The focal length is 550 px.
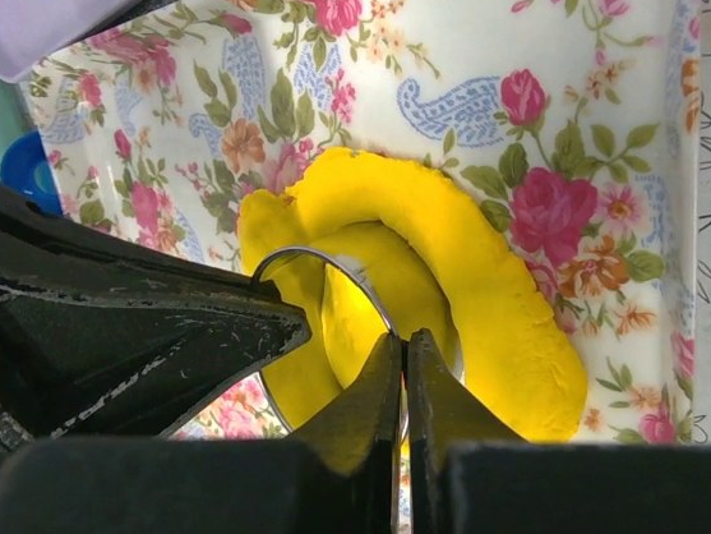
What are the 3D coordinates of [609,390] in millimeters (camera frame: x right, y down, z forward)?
(68, 33, 142)

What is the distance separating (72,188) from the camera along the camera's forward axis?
0.297 meters

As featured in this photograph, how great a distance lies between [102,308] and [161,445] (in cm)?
12.1

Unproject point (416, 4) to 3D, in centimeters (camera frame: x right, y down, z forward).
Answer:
(1.7, -7.1, 14.9)

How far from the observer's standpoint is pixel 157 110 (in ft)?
0.802

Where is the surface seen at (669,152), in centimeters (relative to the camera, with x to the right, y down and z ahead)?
(7.0, -2.6, 11.7)

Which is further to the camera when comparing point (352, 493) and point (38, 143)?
point (38, 143)

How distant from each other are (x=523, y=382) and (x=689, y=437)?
0.139 feet

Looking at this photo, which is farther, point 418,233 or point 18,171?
point 18,171

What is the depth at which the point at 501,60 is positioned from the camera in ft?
0.453

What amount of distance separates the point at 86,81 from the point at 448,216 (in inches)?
8.24

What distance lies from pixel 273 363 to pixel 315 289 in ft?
0.094

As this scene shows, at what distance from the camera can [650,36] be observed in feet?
0.376

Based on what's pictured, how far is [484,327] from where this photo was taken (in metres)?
0.149

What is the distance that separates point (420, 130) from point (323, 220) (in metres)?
0.045

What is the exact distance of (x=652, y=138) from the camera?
119 millimetres

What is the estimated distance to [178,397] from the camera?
0.168 metres

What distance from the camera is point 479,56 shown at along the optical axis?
0.464ft

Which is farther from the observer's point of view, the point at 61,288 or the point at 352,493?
the point at 61,288

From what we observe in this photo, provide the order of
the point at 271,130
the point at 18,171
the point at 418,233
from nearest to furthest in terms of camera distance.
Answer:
the point at 418,233 → the point at 271,130 → the point at 18,171

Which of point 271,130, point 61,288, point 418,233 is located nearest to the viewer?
point 61,288

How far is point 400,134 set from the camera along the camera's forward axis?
6.45 inches

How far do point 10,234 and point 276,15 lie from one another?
4.08 inches
